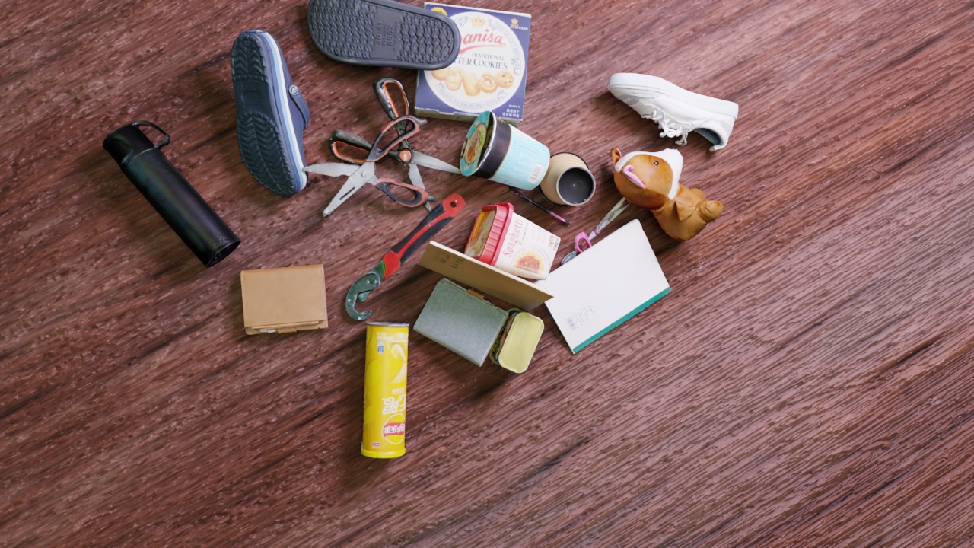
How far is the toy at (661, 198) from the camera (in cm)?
116.7
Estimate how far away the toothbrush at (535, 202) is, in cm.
119.4
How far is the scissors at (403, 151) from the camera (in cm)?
114.2
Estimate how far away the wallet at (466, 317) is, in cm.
116.3
